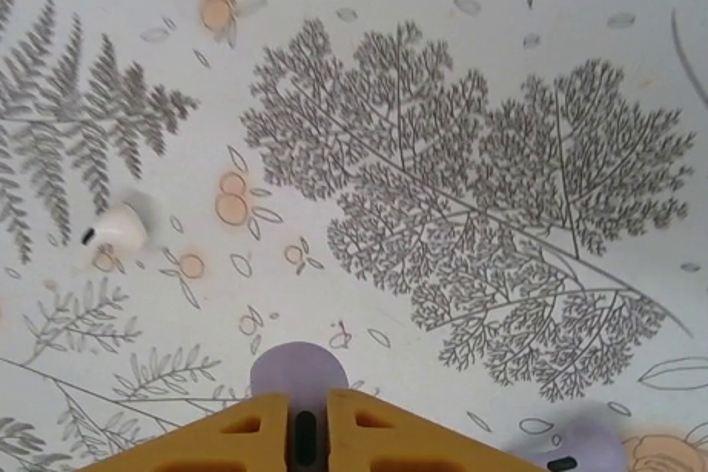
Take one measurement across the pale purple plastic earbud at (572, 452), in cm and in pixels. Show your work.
Physical size ≈ 1.4 cm
Opposite edges: (570, 471), (578, 420)
Size in pixels = sqrt((578 - 570)^2 + (471 - 420)^2) = 52 px
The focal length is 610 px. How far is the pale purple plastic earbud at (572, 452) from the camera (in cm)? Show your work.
Depth = focal length * physical size / size in pixels = 610 * 1.4 / 52 = 16.4 cm
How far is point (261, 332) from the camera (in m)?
0.192
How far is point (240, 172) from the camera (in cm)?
18.8
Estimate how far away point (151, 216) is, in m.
0.201
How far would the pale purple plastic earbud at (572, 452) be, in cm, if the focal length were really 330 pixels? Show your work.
Depth = focal length * physical size / size in pixels = 330 * 1.4 / 52 = 8.9 cm
